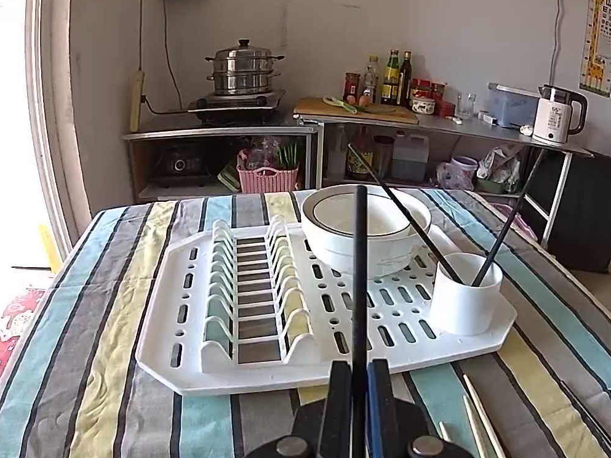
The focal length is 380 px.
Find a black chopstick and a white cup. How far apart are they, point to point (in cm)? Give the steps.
Black chopstick: pixel (354, 151), depth ≈ 146.3 cm
White cup: pixel (463, 309), depth ≈ 33.7 cm
Offset across the image ≈ 53.2 cm
Depth offset = 146.3 - 33.7 = 112.6 cm
Straight-line distance = √(offset across the image² + depth offset²) = √(53.2² + 112.6²) = 124.5 cm
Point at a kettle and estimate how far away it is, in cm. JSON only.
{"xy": [555, 109], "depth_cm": 115.2}
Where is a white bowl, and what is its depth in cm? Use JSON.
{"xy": [326, 212], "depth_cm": 43.4}
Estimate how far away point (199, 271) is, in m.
0.41
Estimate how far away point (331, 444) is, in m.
0.08
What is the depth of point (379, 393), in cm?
9.5
